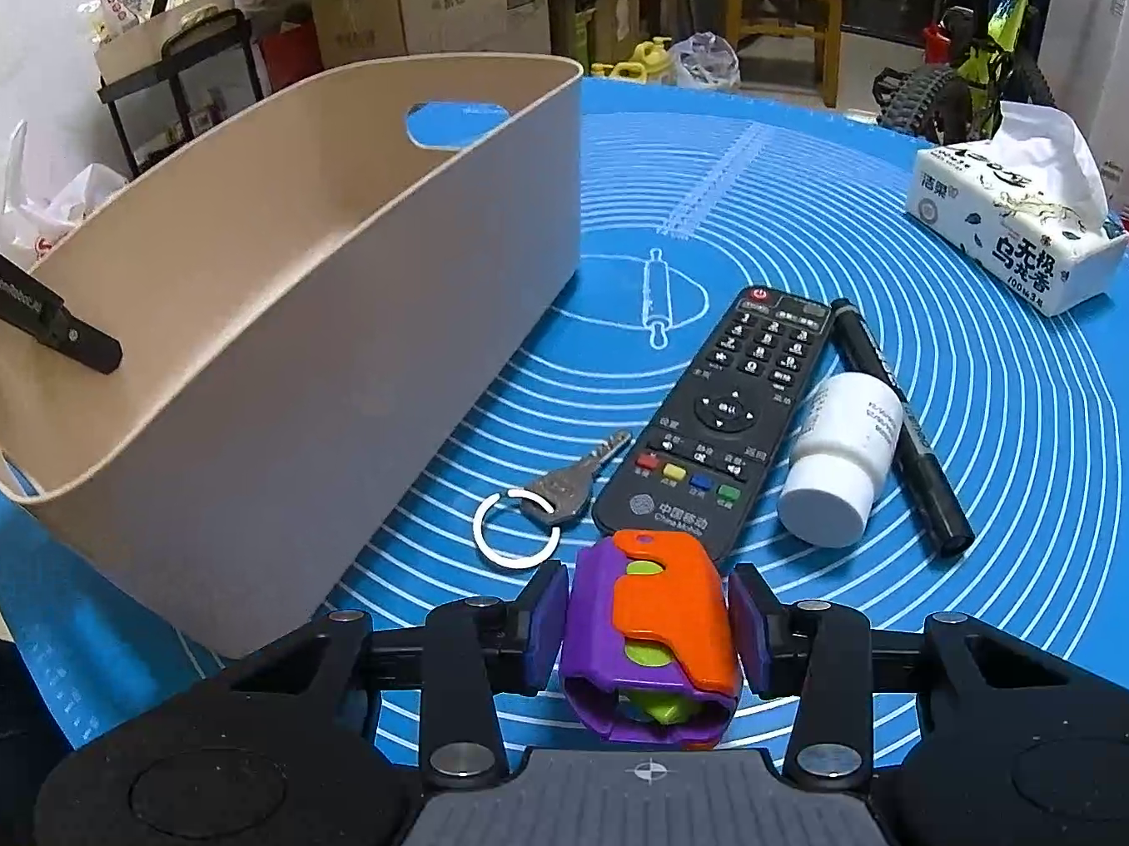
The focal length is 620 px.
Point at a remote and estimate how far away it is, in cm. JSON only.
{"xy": [697, 469], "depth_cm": 21.8}
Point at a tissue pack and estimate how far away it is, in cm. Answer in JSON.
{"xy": [997, 214], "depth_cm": 31.4}
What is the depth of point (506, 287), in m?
0.247
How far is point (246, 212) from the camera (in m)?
0.290
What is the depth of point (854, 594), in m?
0.208
